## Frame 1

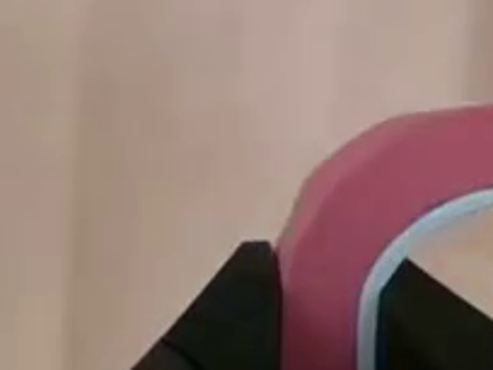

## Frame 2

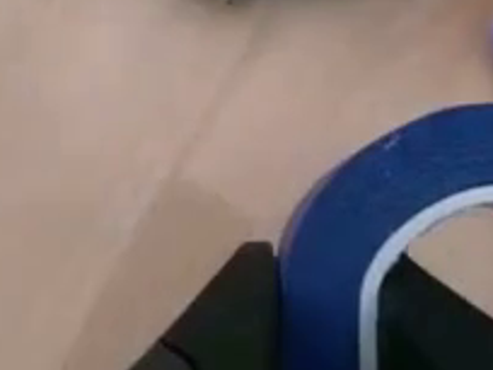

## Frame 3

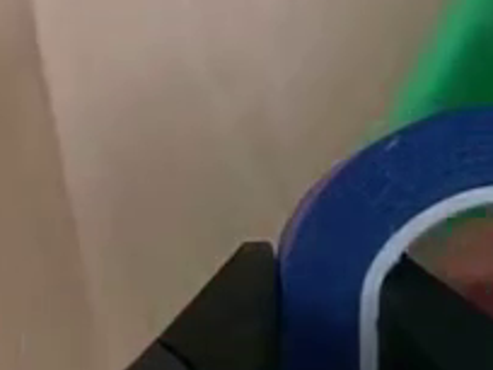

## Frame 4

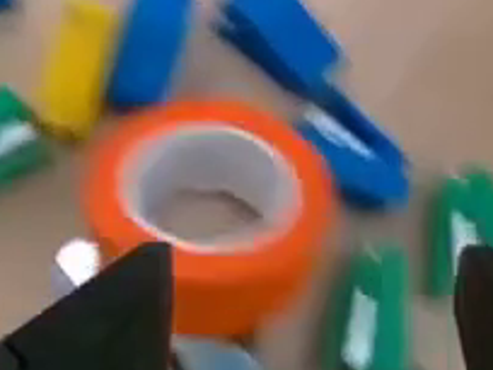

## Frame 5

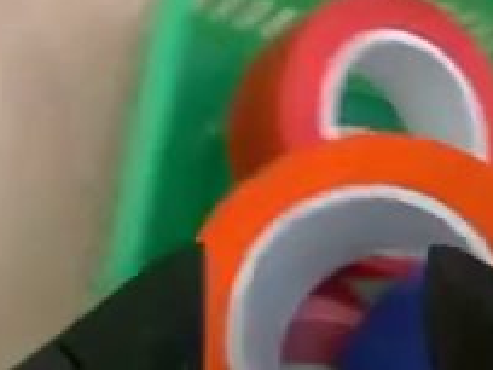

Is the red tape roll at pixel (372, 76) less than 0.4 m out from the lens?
yep
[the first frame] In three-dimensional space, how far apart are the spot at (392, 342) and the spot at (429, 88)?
0.22 m
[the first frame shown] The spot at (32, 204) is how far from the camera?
0.27 m
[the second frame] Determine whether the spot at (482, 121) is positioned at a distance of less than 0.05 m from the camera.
nope
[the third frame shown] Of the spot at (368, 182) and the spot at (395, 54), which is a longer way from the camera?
the spot at (395, 54)
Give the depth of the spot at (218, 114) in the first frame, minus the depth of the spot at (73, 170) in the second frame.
0.10 m
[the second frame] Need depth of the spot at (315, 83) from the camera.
0.18 m
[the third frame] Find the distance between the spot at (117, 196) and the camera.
0.17 m
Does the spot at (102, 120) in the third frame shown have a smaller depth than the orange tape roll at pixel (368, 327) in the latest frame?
nope
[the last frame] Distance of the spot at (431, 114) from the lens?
0.17 m
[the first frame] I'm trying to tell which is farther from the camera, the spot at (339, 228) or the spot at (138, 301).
the spot at (138, 301)
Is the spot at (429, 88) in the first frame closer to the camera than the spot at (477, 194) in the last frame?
nope
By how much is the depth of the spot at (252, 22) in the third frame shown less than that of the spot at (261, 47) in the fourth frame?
0.06 m
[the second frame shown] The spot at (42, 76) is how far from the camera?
0.18 m
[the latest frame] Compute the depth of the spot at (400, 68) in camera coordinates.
0.17 m
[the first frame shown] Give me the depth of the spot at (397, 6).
0.28 m
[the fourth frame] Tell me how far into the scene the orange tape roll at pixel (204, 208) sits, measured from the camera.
0.23 m
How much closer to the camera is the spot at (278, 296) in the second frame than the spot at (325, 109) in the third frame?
0.08 m
